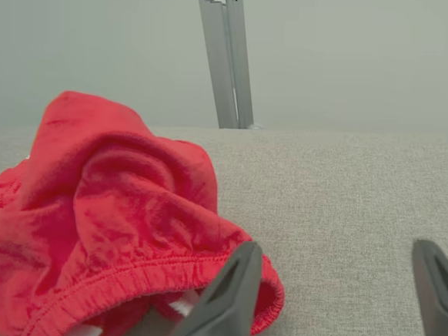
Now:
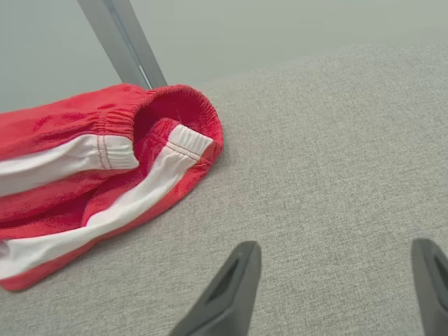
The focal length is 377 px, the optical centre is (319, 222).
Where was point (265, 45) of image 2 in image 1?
[349, 105]
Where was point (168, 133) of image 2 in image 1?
moved
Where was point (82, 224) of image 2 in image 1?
moved
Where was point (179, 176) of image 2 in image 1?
moved
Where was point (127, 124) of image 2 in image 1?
moved
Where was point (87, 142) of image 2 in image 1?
moved
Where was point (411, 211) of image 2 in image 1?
out of view
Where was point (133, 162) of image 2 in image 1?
moved
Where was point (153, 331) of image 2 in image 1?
out of view
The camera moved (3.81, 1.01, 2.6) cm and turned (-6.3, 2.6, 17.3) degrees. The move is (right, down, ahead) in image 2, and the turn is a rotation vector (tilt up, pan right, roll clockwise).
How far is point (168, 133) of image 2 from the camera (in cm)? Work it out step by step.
Match in image 1: it moved, so can't triangulate
Estimated depth ≈ 23.6 cm
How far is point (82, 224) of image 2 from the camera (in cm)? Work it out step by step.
Match in image 1: it moved, so can't triangulate
Estimated depth ≈ 22.4 cm
